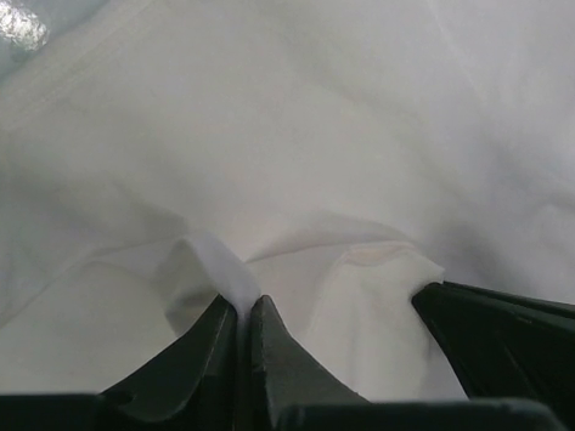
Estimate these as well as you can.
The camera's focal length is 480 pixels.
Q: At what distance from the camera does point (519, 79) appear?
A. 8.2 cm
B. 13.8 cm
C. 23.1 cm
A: C
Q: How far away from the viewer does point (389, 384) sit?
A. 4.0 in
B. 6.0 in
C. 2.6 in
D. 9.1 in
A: D
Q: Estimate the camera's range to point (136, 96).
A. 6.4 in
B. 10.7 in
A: A
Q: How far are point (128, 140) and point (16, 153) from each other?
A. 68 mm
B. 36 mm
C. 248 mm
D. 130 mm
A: B
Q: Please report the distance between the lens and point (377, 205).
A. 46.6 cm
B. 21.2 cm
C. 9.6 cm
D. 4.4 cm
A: B
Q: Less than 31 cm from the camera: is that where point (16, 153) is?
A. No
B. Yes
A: B
